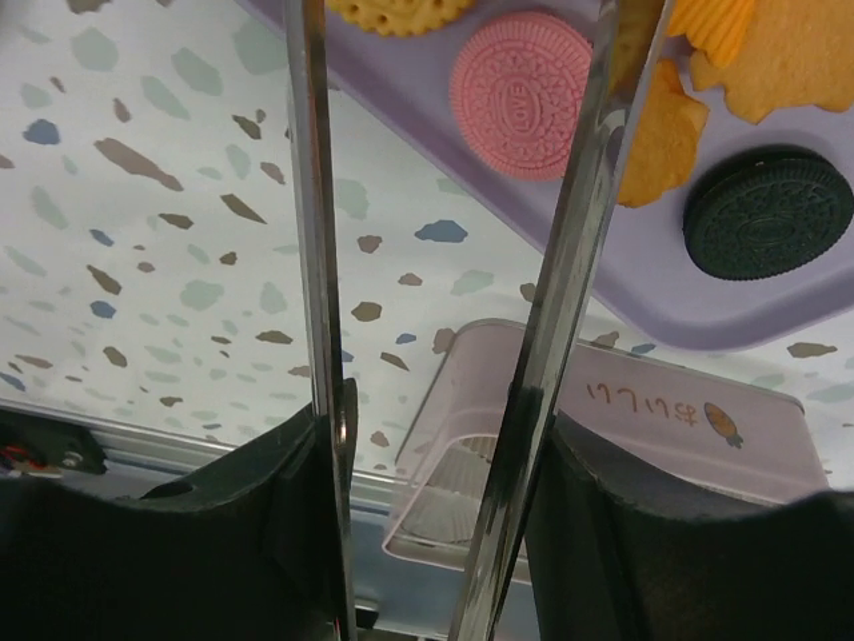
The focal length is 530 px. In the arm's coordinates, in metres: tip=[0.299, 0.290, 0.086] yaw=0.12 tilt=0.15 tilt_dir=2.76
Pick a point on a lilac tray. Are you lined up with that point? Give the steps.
Lilac tray: pixel (650, 283)
Where the gripper would land: (459, 237)
Error right in the image ≈ 0.074 m
Error up in the image ≈ -0.013 m
Image right, in the arm's axes = (cos(yaw), sin(yaw)) = (cos(0.12), sin(0.12)) = (0.993, 0.120)
Image up, in the arm's axes = (-sin(yaw), cos(yaw)) = (-0.120, 0.993)
Move = error right × image right + error up × image up = 0.074 × (0.993, 0.120) + (-0.013) × (-0.120, 0.993) = (0.075, -0.004) m
New position = tip + move = (0.299, 0.290) + (0.075, -0.004) = (0.374, 0.286) m
Length of the move = √(0.075² + (-0.004)²) = 0.075 m
Lined up (within 0.02 m)? 0.075 ≥ 0.02, so no
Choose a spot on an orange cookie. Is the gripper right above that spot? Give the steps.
Orange cookie: pixel (795, 56)
Where the gripper would land: (459, 237)
Error right in the image ≈ 0.076 m
Error up in the image ≈ 0.078 m
Image right, in the arm's axes = (cos(yaw), sin(yaw)) = (cos(0.12), sin(0.12)) = (0.993, 0.120)
Image up, in the arm's axes = (-sin(yaw), cos(yaw)) = (-0.120, 0.993)
Move = error right × image right + error up × image up = 0.076 × (0.993, 0.120) + 0.078 × (-0.120, 0.993) = (0.066, 0.087) m
New position = tip + move = (0.299, 0.290) + (0.066, 0.087) = (0.365, 0.377) m
Length of the move = √(0.066² + 0.087²) = 0.109 m
Lined up (within 0.02 m)? 0.109 ≥ 0.02, so no
